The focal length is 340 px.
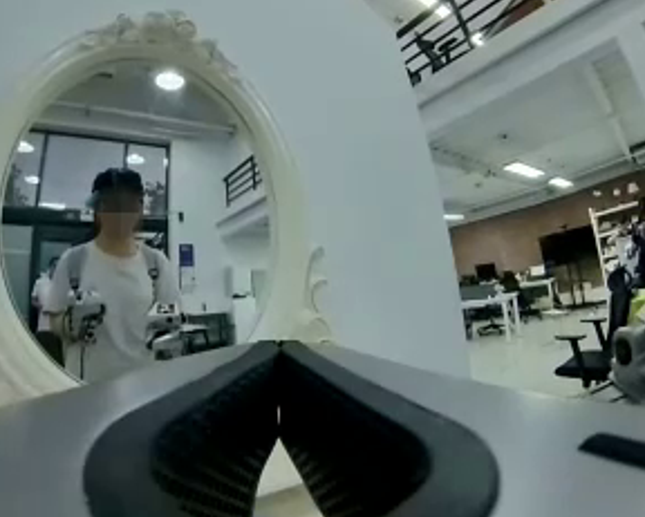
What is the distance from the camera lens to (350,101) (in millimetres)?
846

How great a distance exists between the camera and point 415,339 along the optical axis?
2.822ft

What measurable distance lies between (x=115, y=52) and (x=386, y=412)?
618 millimetres

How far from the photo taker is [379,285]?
0.788 meters

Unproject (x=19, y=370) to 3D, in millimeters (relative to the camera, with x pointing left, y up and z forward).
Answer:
(357, -161, 323)

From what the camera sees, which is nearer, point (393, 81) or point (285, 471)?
point (285, 471)

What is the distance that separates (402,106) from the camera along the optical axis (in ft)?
3.480

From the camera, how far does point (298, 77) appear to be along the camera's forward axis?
715 millimetres

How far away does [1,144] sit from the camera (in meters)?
0.320

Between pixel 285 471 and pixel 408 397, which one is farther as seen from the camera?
pixel 285 471

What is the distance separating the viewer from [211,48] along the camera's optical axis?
522 millimetres

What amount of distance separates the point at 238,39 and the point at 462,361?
107.4 centimetres

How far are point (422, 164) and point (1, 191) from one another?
3.564 feet

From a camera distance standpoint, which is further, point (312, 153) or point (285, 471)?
point (312, 153)

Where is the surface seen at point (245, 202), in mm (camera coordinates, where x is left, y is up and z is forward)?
(143, 101, 611)

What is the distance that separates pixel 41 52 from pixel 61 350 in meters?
0.451

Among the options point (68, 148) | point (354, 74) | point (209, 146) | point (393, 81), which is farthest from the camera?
point (393, 81)

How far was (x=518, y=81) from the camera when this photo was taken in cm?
215.5

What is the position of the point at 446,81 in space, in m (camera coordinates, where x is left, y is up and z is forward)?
(-1.109, 1.449, 2.570)

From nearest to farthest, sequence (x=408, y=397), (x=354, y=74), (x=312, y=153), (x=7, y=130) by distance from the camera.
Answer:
(x=408, y=397) < (x=7, y=130) < (x=312, y=153) < (x=354, y=74)

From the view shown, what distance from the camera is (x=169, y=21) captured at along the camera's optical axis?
462mm

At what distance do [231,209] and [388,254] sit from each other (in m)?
0.410

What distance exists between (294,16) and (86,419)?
0.963 meters
